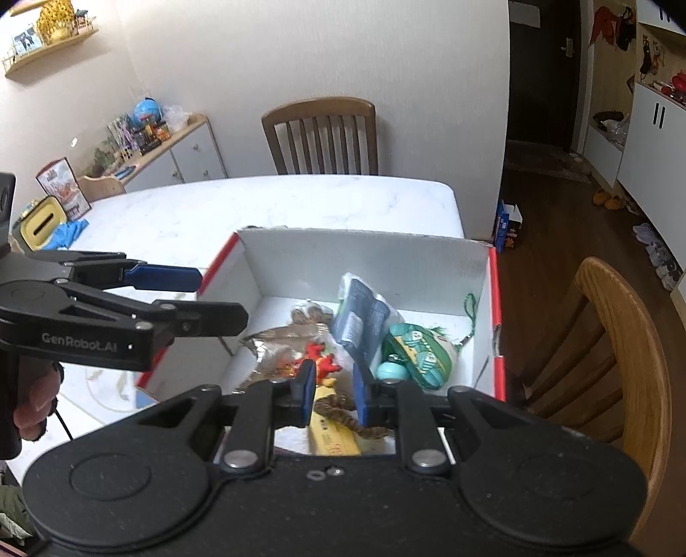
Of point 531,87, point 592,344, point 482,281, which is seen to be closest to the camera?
point 482,281

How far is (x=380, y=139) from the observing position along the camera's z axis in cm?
120.4

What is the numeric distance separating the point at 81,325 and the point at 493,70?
52.16 inches

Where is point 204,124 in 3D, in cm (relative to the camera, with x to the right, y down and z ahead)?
(-60.1, -77.1, 122.8)

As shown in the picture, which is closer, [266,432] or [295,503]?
[295,503]

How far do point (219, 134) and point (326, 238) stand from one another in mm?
1313

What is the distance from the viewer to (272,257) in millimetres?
368

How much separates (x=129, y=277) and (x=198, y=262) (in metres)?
0.351

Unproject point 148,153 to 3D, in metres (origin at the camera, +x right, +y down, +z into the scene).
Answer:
(-0.760, -0.565, 1.043)

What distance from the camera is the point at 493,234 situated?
1.439 m

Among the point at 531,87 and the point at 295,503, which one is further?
the point at 531,87

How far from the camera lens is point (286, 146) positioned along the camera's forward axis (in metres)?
1.237

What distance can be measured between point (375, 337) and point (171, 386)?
20.5 centimetres

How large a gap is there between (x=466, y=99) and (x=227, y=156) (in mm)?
1110

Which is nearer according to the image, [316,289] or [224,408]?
[224,408]

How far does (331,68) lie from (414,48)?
0.327m

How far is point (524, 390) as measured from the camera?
611 mm

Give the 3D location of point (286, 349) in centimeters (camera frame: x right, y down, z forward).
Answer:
(-4.9, 5.6, 30.9)

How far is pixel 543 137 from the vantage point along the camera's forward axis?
217.6 cm

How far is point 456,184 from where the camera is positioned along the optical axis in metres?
1.272

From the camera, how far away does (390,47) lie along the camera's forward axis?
90.3cm

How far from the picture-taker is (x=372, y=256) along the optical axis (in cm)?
33.1

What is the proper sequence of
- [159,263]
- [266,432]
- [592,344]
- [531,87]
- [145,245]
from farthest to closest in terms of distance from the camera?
1. [531,87]
2. [145,245]
3. [159,263]
4. [592,344]
5. [266,432]
